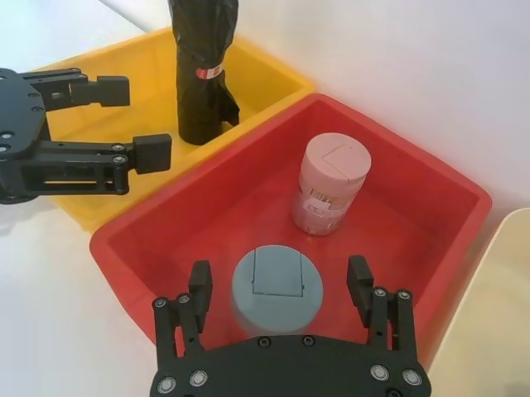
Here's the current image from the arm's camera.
> Please tell me how long the pink-lidded jar seen at x=330, y=184 is. Roughly is fine.
9 centimetres.
> Would you mind estimating how wide the pink-lidded jar seen at x=330, y=184 is? Roughly is fine.
5 centimetres.
> Length of the straight line joining the pink-lidded jar seen at x=330, y=184 and the small red-and-white label seen at x=204, y=72? Roughly is fine.
14 centimetres.
> Could you work out the distance between the grey-lidded jar seen at x=273, y=285 and the red bin seen at x=397, y=158? Roughly is fine.
18 centimetres.
> The pink-lidded jar seen at x=330, y=184 vs the grey-lidded jar seen at x=273, y=285, which is nearer the lens?
The grey-lidded jar.
